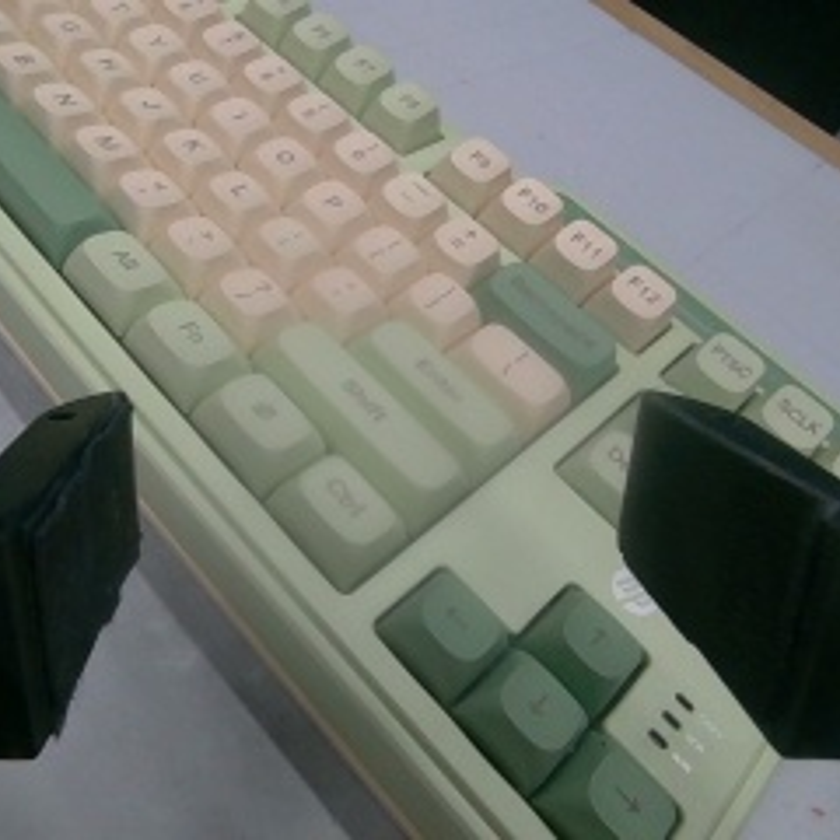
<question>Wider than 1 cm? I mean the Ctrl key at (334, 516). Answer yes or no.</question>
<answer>Yes.</answer>
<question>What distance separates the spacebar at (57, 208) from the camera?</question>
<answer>Approximately 16.8 cm.</answer>
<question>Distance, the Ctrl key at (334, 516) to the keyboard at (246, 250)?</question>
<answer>Approximately 7.3 cm.</answer>
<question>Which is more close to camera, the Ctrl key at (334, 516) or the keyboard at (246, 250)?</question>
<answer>The Ctrl key.</answer>
